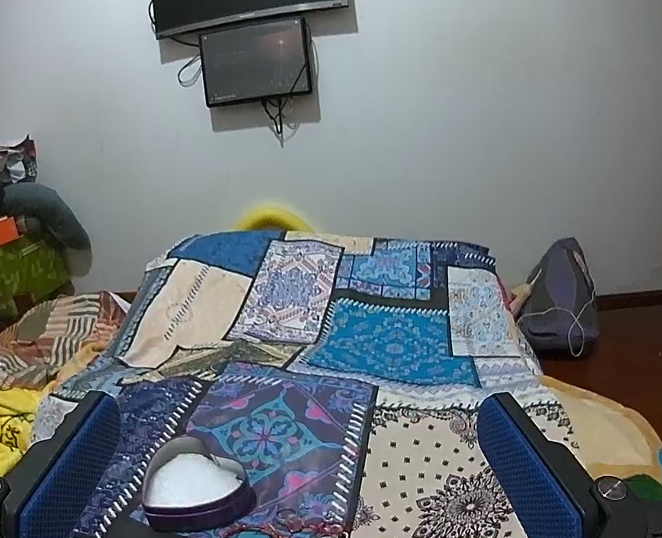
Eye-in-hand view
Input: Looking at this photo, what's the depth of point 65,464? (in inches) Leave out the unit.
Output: 2.9
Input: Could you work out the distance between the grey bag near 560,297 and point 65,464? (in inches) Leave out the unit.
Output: 64.3
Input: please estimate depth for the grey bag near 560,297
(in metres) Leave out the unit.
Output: 1.424
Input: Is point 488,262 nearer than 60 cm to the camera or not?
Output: no
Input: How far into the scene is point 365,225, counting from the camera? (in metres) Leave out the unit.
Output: 1.665
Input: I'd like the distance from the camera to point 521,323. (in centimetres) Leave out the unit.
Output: 147.5
